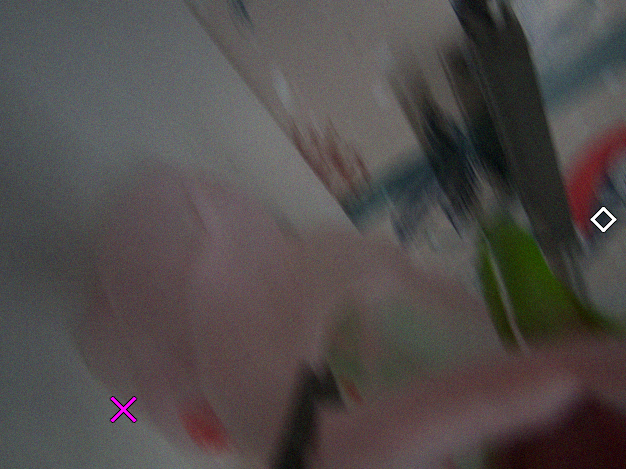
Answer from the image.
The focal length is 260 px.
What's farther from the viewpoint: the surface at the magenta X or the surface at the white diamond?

Ranking the surface at the magenta X and the surface at the white diamond by depth, the farther comes out as the surface at the white diamond.

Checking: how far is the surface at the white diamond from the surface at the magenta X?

The distance separating the surface at the white diamond and the surface at the magenta X is roughly 95.9 cm.

